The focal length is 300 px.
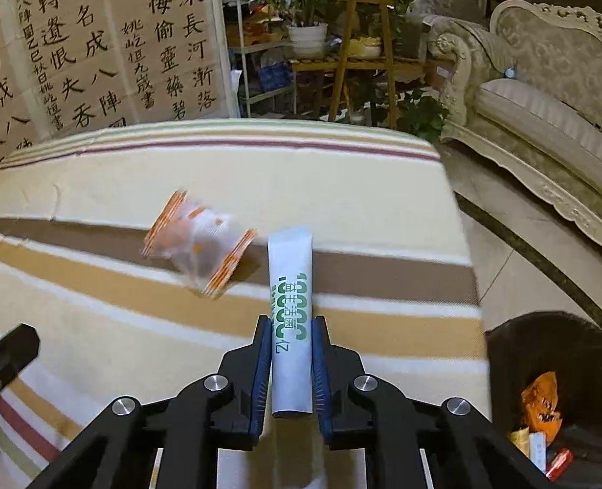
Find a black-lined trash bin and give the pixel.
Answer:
[585, 405]

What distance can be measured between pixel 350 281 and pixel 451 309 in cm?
6.0

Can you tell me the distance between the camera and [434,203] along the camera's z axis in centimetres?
20.9

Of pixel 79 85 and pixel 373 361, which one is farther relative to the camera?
pixel 79 85

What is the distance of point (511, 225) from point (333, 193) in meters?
1.227

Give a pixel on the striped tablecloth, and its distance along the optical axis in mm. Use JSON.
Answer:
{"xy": [95, 307], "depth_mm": 154}

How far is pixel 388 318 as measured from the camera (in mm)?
148

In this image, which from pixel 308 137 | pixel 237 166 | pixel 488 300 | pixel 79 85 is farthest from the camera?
pixel 488 300

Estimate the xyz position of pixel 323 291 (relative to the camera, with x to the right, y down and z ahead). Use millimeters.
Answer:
(12, 25, 161)

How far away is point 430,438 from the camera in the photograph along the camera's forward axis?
0.202ft

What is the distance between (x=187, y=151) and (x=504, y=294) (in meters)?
1.040

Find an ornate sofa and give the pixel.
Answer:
(574,98)

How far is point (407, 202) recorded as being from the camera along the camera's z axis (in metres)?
0.209

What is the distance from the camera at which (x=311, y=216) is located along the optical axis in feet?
0.660

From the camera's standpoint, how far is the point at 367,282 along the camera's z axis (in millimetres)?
164

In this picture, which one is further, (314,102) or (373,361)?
(314,102)

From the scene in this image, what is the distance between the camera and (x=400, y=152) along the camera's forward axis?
10.21 inches

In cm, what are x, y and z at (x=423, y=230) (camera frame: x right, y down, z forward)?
(8.2, -1.0, 19.1)

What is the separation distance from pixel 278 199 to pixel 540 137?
134.0 centimetres

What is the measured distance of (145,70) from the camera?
2.351 ft
